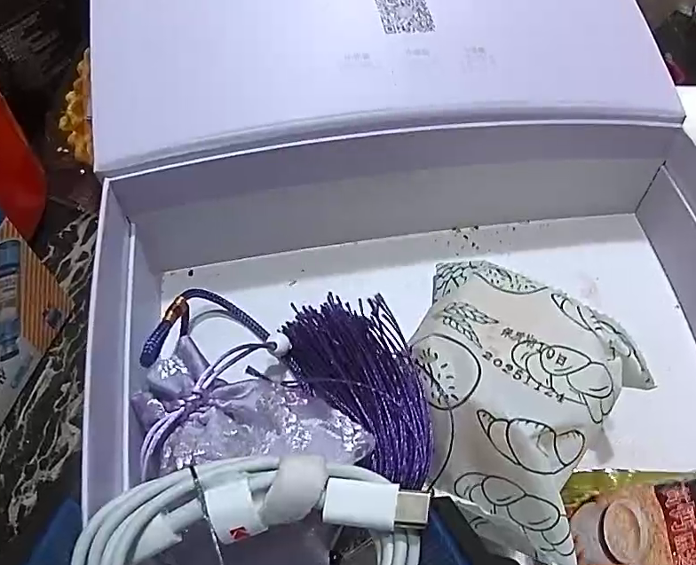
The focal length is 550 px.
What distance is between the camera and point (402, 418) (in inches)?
5.42

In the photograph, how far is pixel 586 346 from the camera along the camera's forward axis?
140 mm

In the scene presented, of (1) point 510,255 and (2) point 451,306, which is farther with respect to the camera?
(1) point 510,255

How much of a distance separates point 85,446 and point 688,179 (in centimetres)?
23.0

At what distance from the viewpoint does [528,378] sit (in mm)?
132

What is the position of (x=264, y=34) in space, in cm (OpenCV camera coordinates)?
(-2.5, -8.6, 17.3)

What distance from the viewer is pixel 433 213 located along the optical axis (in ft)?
0.676

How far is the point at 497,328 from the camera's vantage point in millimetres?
146

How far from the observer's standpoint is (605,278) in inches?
8.18

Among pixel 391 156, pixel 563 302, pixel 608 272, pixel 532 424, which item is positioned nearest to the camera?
pixel 532 424

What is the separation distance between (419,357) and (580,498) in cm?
6.2

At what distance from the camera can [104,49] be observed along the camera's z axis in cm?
16.8

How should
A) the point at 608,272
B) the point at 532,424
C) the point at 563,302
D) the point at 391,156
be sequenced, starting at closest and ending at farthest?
the point at 532,424 < the point at 563,302 < the point at 391,156 < the point at 608,272

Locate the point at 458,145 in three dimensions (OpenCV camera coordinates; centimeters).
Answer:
(3.9, -4.7, 18.0)

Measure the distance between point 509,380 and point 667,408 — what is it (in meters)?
0.096

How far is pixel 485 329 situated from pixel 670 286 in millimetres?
120

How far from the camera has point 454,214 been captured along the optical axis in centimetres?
20.9

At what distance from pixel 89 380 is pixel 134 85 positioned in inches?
4.02

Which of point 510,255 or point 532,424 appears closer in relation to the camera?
point 532,424

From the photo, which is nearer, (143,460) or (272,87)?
(143,460)

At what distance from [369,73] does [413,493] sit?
0.130m

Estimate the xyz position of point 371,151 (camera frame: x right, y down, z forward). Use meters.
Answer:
(0.009, -0.043, 0.176)

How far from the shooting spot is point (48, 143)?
0.781 ft
